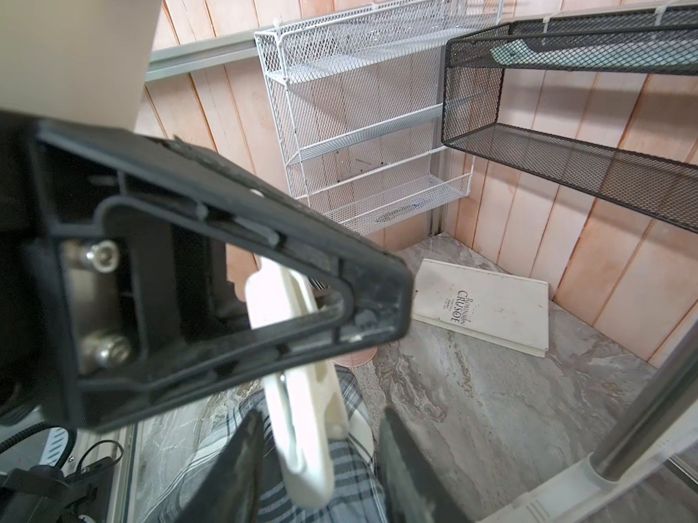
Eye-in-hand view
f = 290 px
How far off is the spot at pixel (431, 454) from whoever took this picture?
38.7 cm
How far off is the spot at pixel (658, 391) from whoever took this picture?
24.2 cm
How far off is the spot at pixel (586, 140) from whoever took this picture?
45.8 cm
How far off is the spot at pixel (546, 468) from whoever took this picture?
36.6 cm
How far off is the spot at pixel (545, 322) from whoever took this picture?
50.7 cm
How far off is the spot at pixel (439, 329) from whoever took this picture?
53.4 cm
